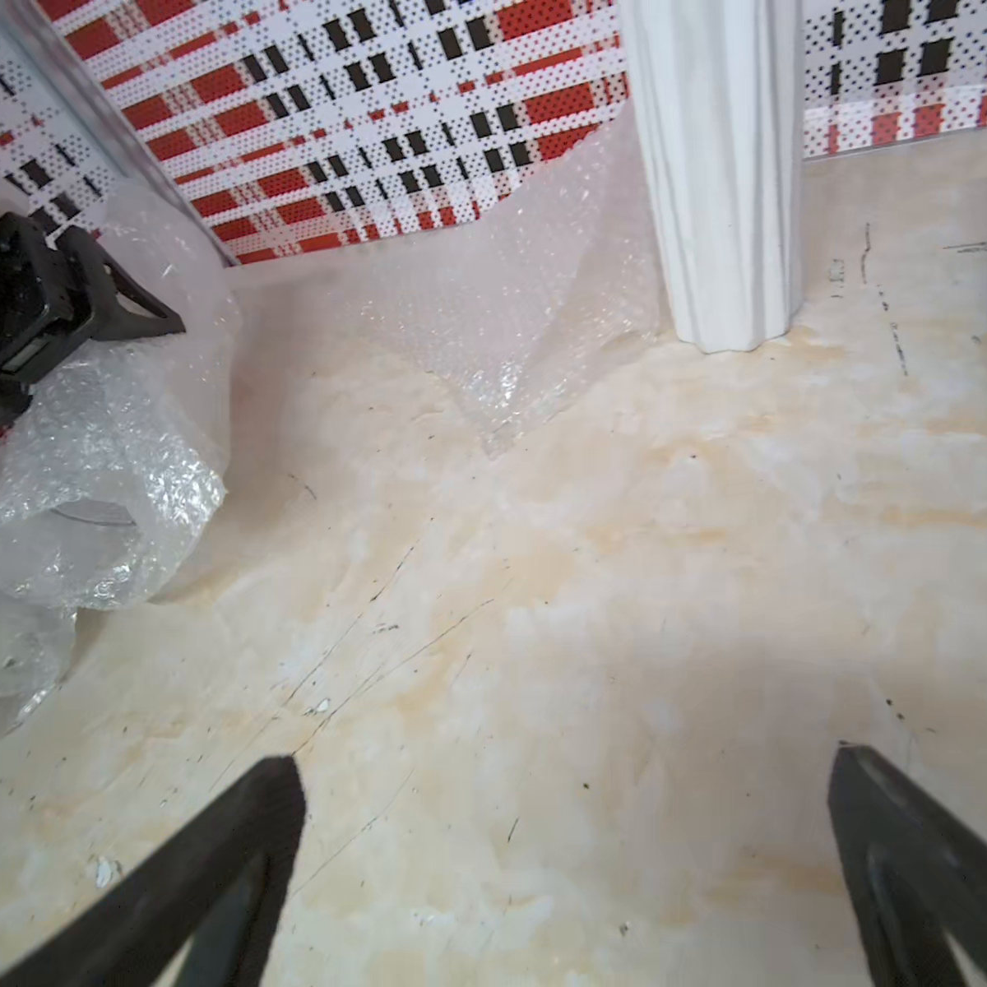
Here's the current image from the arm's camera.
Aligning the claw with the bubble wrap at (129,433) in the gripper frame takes 25.2 cm to the left and 3.0 cm down.
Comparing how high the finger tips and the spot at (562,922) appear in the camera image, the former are higher.
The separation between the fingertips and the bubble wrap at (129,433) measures 34.6 cm.
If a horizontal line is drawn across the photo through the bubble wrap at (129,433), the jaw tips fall below it.
